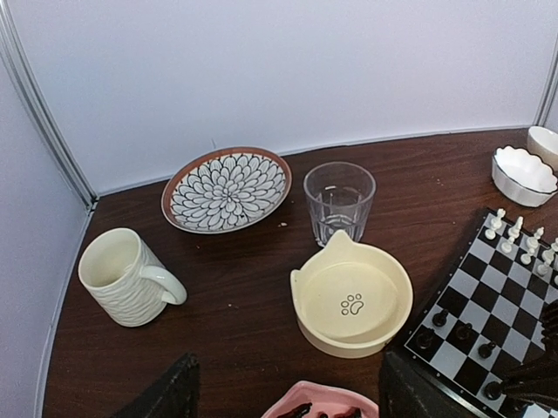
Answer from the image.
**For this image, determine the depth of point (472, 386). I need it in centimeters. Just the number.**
21.8

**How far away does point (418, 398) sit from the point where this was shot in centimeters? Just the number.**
6.2

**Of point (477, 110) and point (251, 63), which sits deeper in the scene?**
point (477, 110)

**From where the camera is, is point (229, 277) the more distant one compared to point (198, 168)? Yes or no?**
No.

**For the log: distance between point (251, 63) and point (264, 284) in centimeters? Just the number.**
35.7

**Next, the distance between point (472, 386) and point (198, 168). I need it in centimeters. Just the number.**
51.0

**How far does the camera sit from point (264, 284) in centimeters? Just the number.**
35.5

